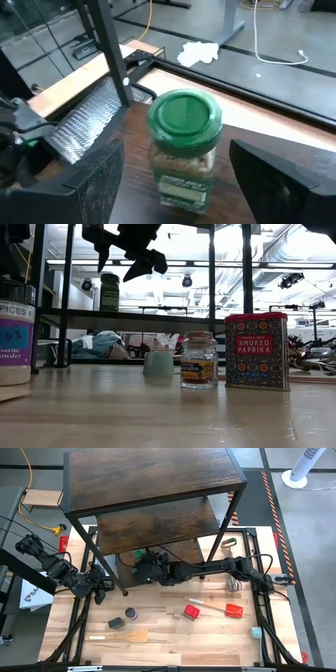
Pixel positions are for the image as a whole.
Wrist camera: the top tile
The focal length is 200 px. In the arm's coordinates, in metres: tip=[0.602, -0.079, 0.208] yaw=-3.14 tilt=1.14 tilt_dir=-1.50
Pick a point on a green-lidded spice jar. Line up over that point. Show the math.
Green-lidded spice jar: pixel (183, 149)
Where the gripper would land: (178, 147)
Offset right in the image ~ 0.002 m
Offset up in the image ~ -0.002 m
Image right, in the arm's axes = (cos(yaw), sin(yaw)) = (cos(-3.14), sin(-3.14)) = (-1.000, -0.002)
Image up, in the arm's axes = (-sin(yaw), cos(yaw)) = (0.002, -1.000)
Move = offset right * image right + offset up * image up = 0.002 * (-1.000, -0.002) + (-0.002) * (0.002, -1.000) = (-0.002, 0.002) m
Target = tip + move = (0.602, -0.079) + (-0.002, 0.002) = (0.600, -0.077) m
Distance to move = sqrt((-0.002)**2 + 0.002**2) = 0.003 m
Lined up before the move (within 0.02 m)? 0.003 < 0.02, so yes
